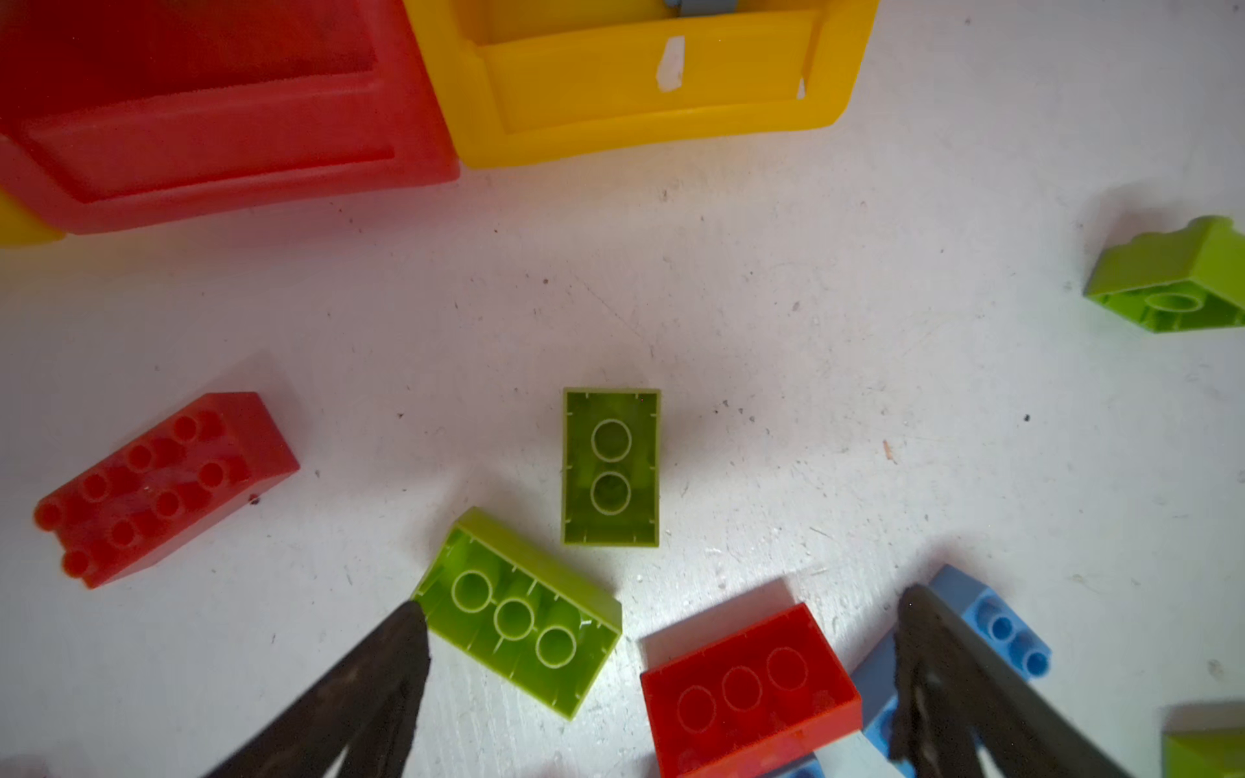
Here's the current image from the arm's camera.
Tell me which way the red container at 175,109 should move sideways to be centred in the frame.
(1) right (2) left
(1) right
Pick right or left: where is the blue lego at 970,598 relative to the lime green lego at 508,603 in the photo?
(1) left (2) right
(2) right
If the red container at 175,109 were slid to the lime green lego at 508,603, which way would it move in the image, down or up?
(1) down (2) up
(1) down
The blue lego at 970,598: which way does the red lego at 758,698 have to move to get there, right or left?
(1) right (2) left
(1) right
The blue lego at 970,598 remains still. In the picture, must the red container at 175,109 travel down or up to get to it?
(1) up (2) down
(2) down
